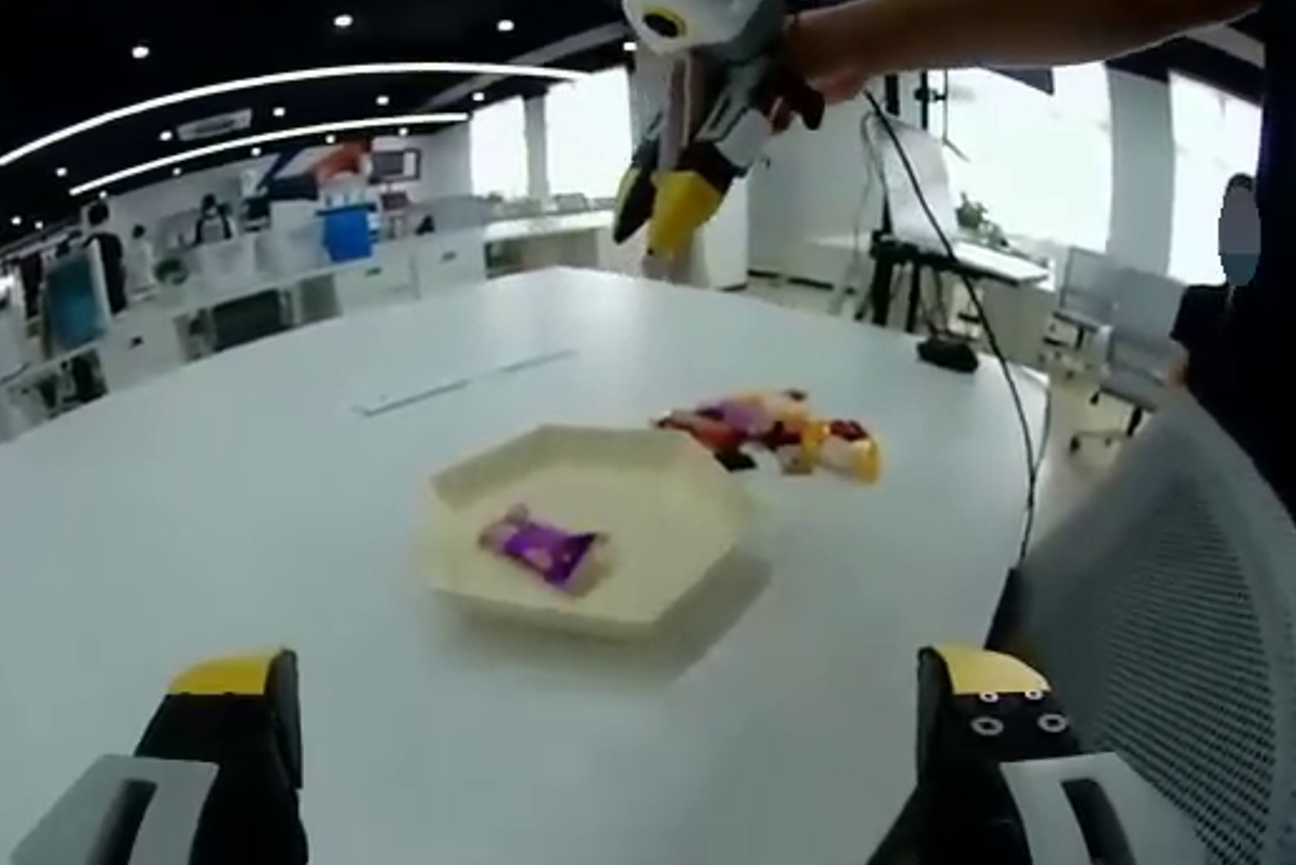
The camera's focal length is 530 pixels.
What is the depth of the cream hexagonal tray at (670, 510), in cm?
35.7
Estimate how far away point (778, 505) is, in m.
0.370
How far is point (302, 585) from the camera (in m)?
0.298
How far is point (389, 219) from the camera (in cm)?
427.0
